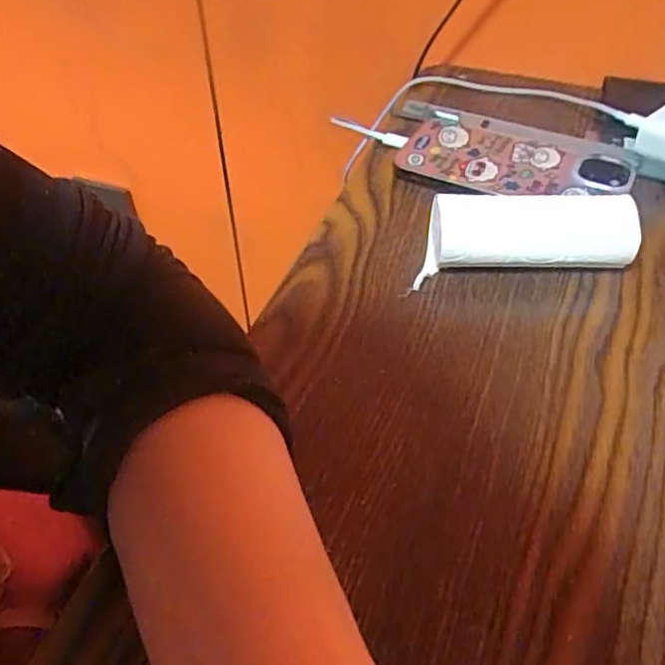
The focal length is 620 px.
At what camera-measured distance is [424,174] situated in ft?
1.299

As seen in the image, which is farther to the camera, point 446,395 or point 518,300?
point 518,300

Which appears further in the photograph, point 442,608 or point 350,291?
point 350,291

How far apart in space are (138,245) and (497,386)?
6.95 inches

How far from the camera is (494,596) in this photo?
0.757 feet

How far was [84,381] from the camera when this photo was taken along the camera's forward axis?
11.24 inches

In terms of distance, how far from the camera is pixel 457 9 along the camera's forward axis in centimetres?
39.2

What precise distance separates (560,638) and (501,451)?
0.076 m

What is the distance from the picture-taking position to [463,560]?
0.240 metres

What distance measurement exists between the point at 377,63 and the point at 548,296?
0.832ft

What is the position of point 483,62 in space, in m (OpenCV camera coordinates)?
(0.122, -0.218, 0.497)

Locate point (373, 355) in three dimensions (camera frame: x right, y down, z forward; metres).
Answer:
(0.020, 0.011, 0.308)

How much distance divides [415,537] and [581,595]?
0.063 metres

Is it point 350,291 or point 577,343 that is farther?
point 350,291

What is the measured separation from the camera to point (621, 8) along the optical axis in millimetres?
481

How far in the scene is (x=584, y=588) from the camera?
232mm

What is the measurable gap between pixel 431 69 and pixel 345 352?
10.57 inches

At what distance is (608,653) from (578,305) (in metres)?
0.169

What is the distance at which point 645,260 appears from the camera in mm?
337

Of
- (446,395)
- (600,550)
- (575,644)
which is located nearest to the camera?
(575,644)

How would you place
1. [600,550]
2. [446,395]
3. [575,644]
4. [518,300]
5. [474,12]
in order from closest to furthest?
[575,644], [600,550], [446,395], [518,300], [474,12]

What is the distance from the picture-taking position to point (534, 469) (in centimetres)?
26.5

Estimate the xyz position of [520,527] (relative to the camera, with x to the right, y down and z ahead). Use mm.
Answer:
(74, 77, 249)
